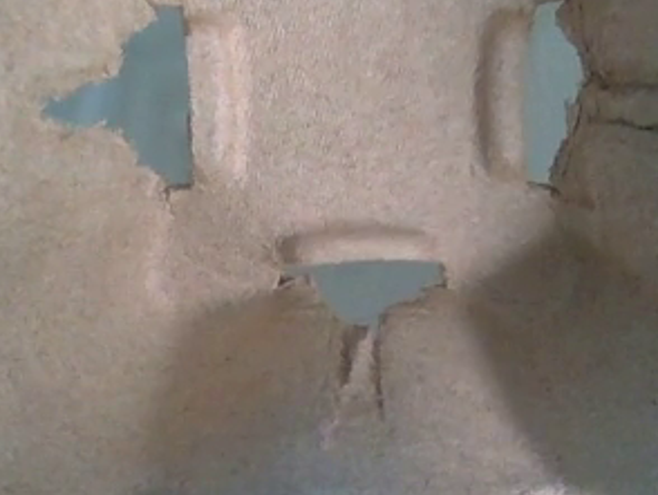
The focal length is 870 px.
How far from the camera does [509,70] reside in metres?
0.11

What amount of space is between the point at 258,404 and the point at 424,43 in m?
0.05

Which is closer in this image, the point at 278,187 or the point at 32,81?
the point at 32,81

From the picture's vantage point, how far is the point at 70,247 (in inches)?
3.77

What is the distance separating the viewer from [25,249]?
90mm

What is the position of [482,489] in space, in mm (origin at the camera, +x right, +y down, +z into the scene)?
(15, 24, 85)

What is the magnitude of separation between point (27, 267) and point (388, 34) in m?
0.05

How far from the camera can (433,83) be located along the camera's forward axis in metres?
0.11

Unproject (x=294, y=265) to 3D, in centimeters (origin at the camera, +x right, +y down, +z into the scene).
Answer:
(-0.4, 0.2, 11.3)

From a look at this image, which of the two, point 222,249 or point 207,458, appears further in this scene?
point 222,249

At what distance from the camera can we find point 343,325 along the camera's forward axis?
0.342 feet

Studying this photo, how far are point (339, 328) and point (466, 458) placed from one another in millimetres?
23

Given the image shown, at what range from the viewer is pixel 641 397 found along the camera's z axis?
0.09m

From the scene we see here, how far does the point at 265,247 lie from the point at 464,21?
1.45 inches

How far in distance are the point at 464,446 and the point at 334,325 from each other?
23mm

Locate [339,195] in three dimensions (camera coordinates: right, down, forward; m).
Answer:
(0.001, -0.006, 0.113)

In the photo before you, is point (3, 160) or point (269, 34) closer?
point (3, 160)

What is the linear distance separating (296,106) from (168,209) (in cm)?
2.0

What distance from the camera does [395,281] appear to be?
11.5 cm

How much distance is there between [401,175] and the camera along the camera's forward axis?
11.3cm

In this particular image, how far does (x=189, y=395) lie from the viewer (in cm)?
9.9
